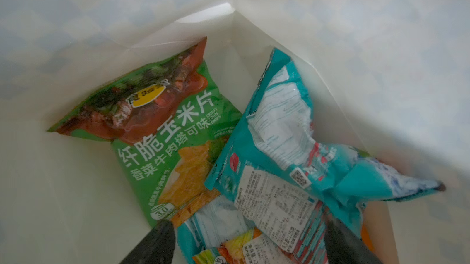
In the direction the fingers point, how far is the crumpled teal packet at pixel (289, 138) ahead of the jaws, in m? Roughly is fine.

The crumpled teal packet at pixel (289, 138) is 0.05 m ahead.

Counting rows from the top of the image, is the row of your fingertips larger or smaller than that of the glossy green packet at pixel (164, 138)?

The row number is larger for the fingertips.

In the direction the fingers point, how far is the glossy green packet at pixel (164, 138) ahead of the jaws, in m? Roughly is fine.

The glossy green packet at pixel (164, 138) is 0.07 m ahead.

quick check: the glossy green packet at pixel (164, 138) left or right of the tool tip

Left for the glossy green packet at pixel (164, 138).

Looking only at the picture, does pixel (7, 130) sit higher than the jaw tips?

Yes.

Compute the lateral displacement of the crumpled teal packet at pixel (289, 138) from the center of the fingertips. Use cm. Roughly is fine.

My estimate is 3 cm to the right.

